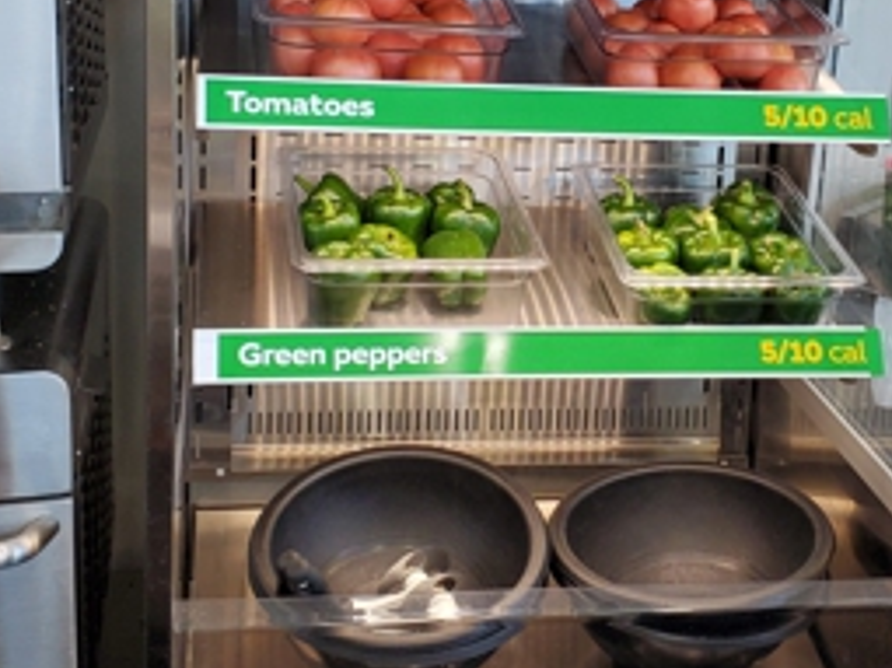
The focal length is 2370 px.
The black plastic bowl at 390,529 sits 8.3 feet from the camera.
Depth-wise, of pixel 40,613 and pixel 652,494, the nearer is pixel 40,613.
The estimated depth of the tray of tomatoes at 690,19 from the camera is 7.9 feet.
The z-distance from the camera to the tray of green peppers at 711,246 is 8.0 feet.
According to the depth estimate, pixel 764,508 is 8.5 feet from the camera.
